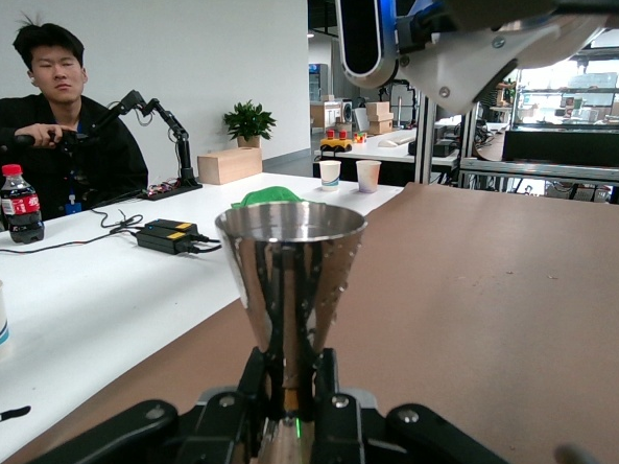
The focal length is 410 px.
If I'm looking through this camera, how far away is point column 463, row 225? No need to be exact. approx. 88 cm
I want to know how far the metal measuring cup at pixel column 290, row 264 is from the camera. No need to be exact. approx. 11 cm
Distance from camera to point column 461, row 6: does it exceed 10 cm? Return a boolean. true
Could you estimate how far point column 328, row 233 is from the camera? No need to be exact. approx. 14 cm
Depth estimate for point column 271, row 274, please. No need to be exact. approx. 11 cm
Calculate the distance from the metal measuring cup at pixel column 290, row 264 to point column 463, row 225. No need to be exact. approx. 84 cm
